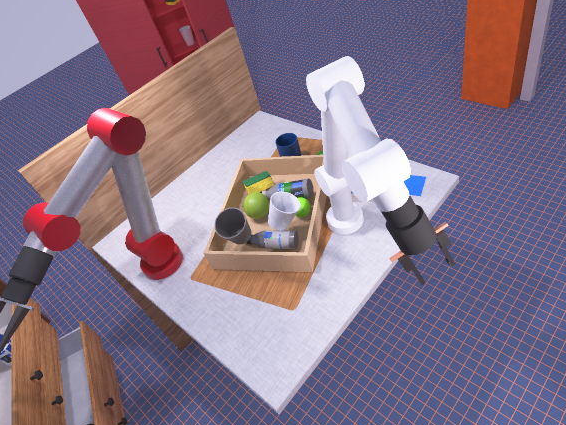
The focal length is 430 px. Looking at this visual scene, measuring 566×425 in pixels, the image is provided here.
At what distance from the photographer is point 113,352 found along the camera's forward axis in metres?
2.077

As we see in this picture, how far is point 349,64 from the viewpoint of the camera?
829mm

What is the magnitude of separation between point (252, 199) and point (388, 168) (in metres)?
0.650

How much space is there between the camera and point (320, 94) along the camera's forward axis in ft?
2.745

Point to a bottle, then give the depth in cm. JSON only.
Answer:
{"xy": [294, 188], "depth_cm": 130.3}

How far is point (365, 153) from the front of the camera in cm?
72.2

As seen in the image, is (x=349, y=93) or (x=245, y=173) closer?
(x=349, y=93)

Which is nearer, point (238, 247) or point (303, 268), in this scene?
point (303, 268)

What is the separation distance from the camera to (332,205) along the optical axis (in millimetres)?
1196

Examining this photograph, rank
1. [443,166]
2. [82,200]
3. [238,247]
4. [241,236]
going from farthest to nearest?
[443,166] > [238,247] > [241,236] > [82,200]

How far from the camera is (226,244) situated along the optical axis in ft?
4.312

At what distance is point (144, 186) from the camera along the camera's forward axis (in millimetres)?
1139

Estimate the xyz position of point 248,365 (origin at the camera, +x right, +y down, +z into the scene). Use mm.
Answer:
(-82, 364, 1037)

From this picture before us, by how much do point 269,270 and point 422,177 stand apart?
1.785 feet

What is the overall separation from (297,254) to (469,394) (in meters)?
0.964

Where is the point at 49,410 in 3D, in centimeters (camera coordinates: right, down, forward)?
(-70.8, 60.1, 132.8)

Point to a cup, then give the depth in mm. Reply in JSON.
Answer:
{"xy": [284, 205], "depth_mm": 1253}

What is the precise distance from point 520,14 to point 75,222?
7.512 feet

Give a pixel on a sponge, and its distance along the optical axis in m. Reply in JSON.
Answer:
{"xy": [258, 183], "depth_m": 1.362}

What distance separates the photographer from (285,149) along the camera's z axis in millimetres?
1410
